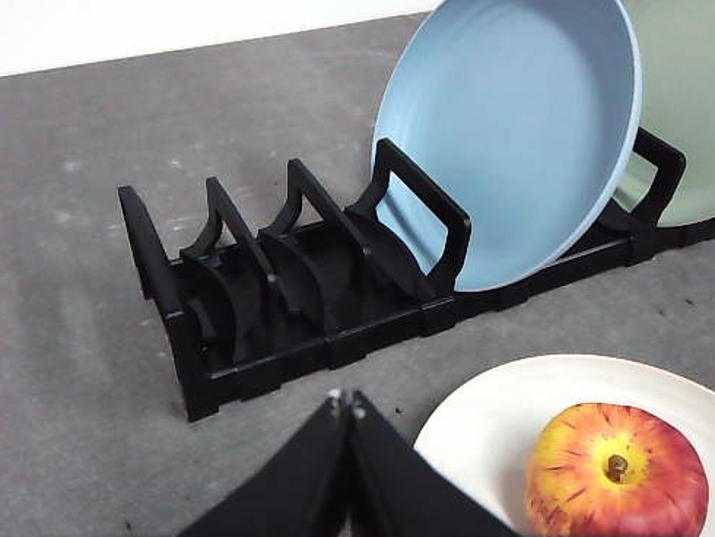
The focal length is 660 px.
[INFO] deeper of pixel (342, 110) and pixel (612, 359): Pixel (342, 110)
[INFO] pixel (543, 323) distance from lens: 42.4 cm
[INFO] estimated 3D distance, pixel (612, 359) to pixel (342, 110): 36.8 cm
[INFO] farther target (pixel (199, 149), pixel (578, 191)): Pixel (199, 149)
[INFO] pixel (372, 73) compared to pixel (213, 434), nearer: Pixel (213, 434)
